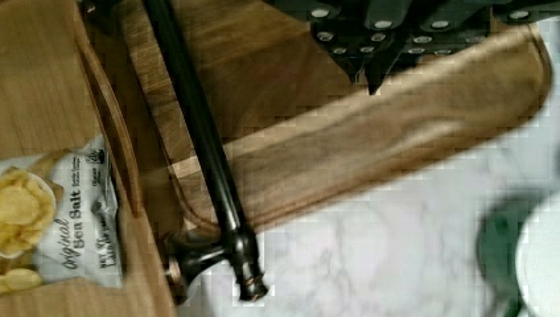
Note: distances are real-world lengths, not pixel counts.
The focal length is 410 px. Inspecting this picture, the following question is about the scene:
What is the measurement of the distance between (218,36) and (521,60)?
294 millimetres

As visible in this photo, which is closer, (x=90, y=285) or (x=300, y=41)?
(x=90, y=285)

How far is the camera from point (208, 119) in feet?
1.056

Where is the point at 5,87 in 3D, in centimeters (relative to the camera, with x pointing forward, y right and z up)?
(37.2, -25.6, 6.1)

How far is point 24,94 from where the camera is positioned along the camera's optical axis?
0.372 meters

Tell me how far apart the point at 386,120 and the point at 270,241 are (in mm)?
161

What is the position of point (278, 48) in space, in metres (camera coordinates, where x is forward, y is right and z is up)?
(0.395, -0.008, 0.103)

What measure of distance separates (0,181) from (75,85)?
105mm

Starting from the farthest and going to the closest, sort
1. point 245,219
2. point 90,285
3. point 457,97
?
point 457,97
point 90,285
point 245,219

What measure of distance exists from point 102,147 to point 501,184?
370 millimetres

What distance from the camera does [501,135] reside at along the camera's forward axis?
0.393m

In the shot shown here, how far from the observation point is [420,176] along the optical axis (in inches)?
15.70

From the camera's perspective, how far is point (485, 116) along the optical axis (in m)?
0.393

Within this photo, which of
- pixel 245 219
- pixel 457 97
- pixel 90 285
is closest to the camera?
pixel 245 219

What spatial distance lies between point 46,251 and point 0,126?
0.442 ft

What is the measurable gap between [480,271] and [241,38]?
1.056ft

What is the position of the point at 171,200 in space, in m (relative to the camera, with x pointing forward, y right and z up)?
(0.359, -0.101, -0.040)

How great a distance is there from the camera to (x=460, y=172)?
40.0 centimetres

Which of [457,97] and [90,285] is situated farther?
[457,97]

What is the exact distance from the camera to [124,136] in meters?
0.302

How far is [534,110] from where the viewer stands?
15.50 inches

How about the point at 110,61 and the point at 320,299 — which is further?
the point at 320,299

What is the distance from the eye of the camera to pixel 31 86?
37.3cm
